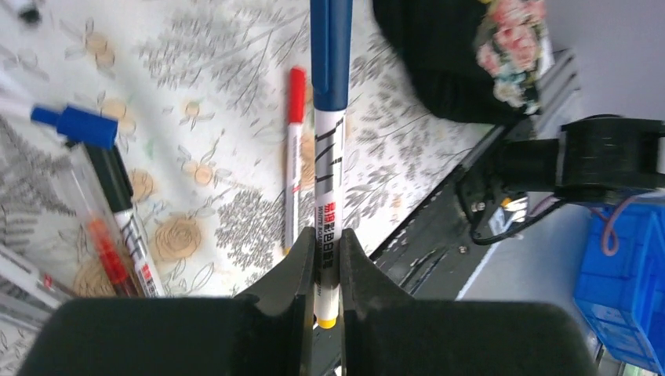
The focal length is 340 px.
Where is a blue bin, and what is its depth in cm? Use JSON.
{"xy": [619, 290], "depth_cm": 55.7}
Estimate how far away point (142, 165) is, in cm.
19.8
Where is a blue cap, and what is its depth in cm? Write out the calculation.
Position in the image: (89, 128)
Edges: (69, 138), (78, 109)
Apparent size = √((78 − 69)² + (138 − 109)²) = 30 px
True size ≈ 1.5 cm
Depth = focal length × true size / apparent size = 340 × 1.5 / 30 = 17.0 cm
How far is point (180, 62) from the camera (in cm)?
20.9
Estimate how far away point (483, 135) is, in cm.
41.8
